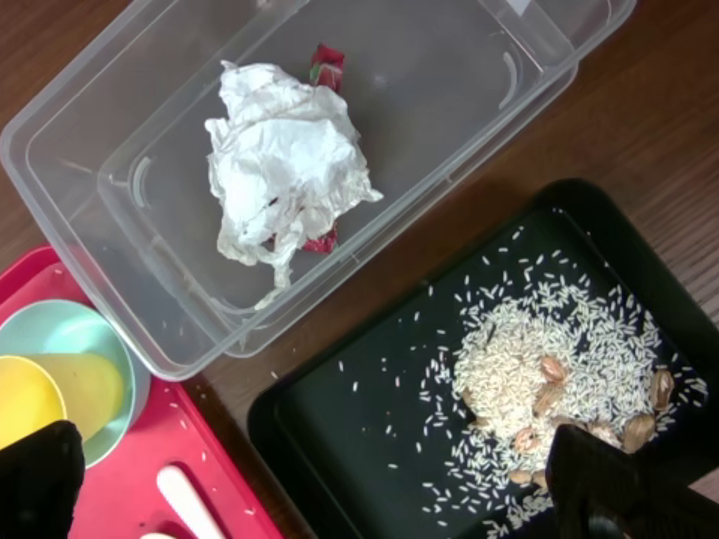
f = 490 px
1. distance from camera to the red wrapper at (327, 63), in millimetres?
around 321 millimetres
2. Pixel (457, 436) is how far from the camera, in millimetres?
around 344 millimetres
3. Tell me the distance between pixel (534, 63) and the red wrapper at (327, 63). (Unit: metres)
around 0.142 metres
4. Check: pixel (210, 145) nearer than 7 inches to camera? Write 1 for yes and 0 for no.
0
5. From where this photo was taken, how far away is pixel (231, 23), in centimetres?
around 33.6 centimetres
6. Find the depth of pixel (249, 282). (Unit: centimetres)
around 35.2 centimetres
